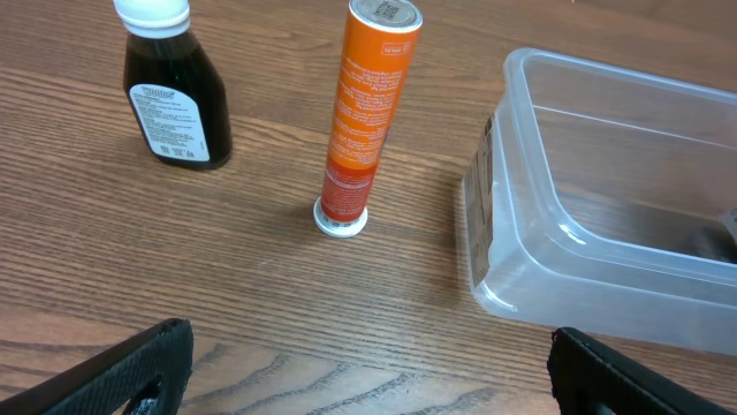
Q: Suppose a tracker confused the two and placed the orange tube bottle at (385, 21) at the dark bottle at (173, 84)'s location. In the image, is its error toward the left or right?
A: left
Q: Which of the white cap at (154, 17) or the dark bottle at (173, 84) has the larger y coordinate if y increases upward in the image?
A: the white cap
Q: Which is horizontally closer to the right edge of the image, the dark bottle at (173, 84) or the orange tube bottle at (385, 21)?
A: the orange tube bottle
Q: Sweeping your eyes across from the right edge, would the white cap at (154, 17) be seen before or after the midpoint?
A: after
